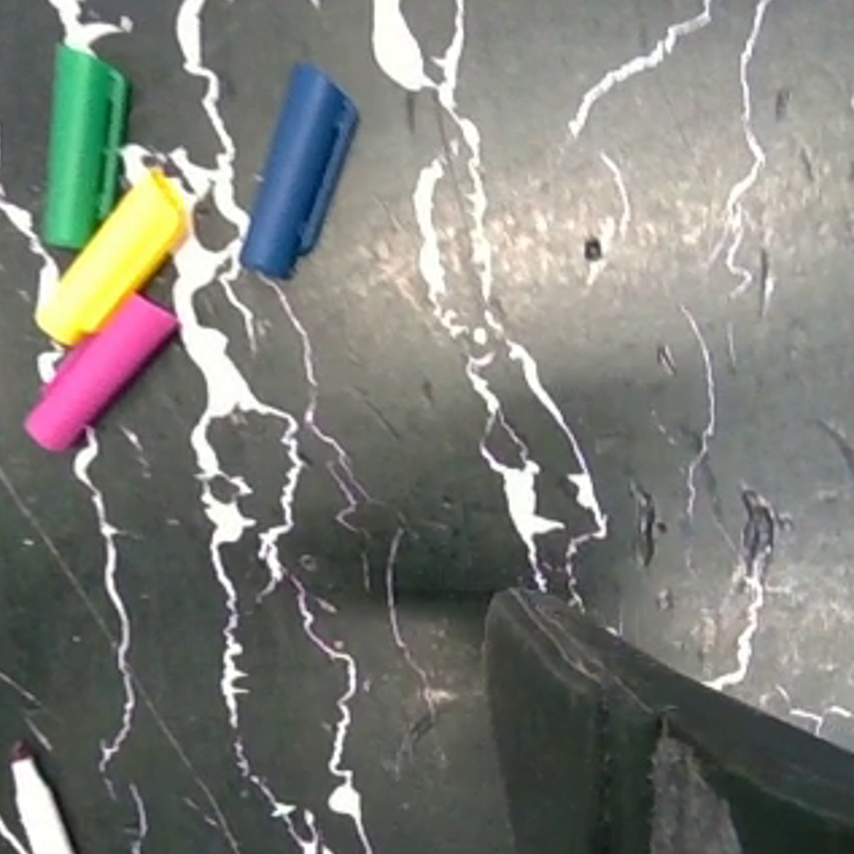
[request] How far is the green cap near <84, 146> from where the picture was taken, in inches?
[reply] Close to 9 inches.
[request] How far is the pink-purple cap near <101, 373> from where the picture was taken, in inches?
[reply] Close to 9 inches.
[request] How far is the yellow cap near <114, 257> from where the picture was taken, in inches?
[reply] Close to 9 inches.
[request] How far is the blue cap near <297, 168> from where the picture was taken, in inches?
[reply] Close to 8 inches.
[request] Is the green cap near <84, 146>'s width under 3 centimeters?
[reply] Yes
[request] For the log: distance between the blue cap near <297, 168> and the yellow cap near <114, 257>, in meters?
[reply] It comes to 0.04 meters.
